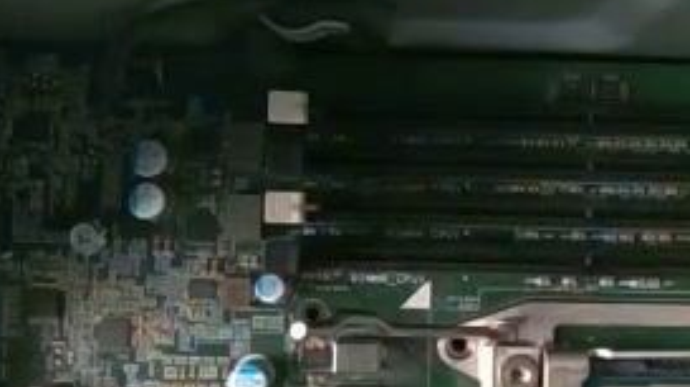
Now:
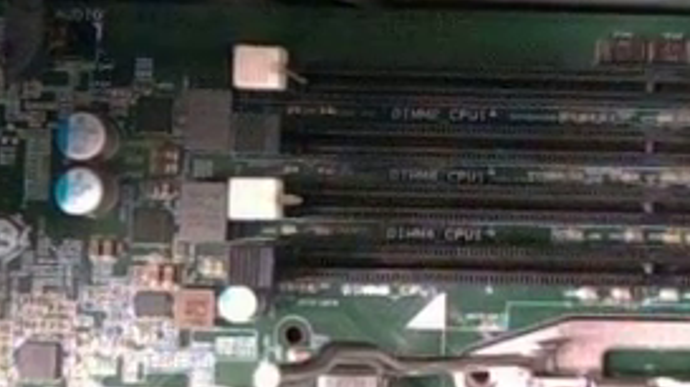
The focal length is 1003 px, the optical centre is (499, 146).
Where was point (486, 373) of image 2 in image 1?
[462, 342]
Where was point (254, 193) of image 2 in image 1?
[283, 203]
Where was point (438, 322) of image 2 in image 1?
[425, 303]
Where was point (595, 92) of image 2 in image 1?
[548, 124]
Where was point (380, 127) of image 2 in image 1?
[380, 151]
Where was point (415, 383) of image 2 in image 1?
[407, 349]
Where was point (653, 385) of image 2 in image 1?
[593, 354]
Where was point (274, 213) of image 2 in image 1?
[298, 218]
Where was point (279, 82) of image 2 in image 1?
[302, 118]
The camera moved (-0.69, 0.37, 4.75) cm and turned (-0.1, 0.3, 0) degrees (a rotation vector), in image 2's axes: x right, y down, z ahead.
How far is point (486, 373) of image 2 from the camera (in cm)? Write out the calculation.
Same point in image 1: (462, 342)
Lens distortion: small
Corrected for the turn = (462, 342) rotated by (0.1, -0.3, 0) degrees = (457, 340)
Parallax in y = 340 - 373 = -33 px
Pixels from centre = 340 - 146 = 194 px
Depth = (focal length * move down - pixels from centre * move ahead) / parallax = (1003 * 0.37 - 194 * 4.75) / (-33) = (371.11 - 921.5) / (-33) = -550.39 / (-33) = 16.7 cm
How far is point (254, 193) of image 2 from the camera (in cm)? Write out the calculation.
Same point in image 1: (283, 203)
Lens distortion: small
Corrected for the turn = (283, 203) rotated by (0.1, -0.3, 0) degrees = (278, 201)
Parallax in x = 278 - 254 = 24 px
Pixels from centre = 278 - 499 = -221 px
Depth = (focal length * move right - pixels from centre * move ahead) / parallax = (1003 * (-0.69) - (-221) * 4.75) / 24 = (-692.07 - (-1049.75)) / 24 = 357.68 / 24 = 14.9 cm
